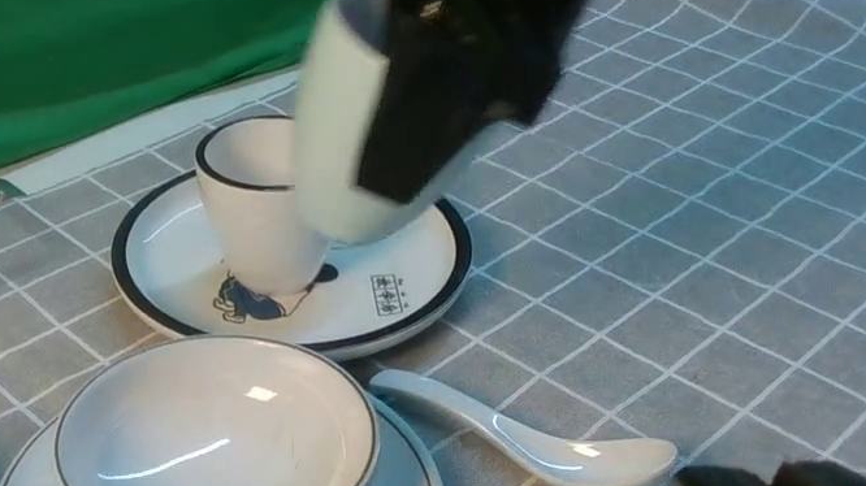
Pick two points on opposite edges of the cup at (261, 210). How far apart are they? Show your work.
True size ~ 9.2 cm
Edges: (236, 121), (286, 293)
Apparent size = sqrt((286 - 236)**2 + (293 - 121)**2) = 179 px
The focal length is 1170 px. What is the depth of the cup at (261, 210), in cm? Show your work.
Distance = focal length * true size / apparent size = 1170 * 9.2 / 179 = 60.1 cm
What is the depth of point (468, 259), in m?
0.612
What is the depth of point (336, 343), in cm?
55.4
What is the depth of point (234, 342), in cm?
51.3
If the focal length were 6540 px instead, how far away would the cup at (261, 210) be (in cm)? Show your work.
Distance = focal length * true size / apparent size = 6540 * 9.2 / 179 = 336.1 cm
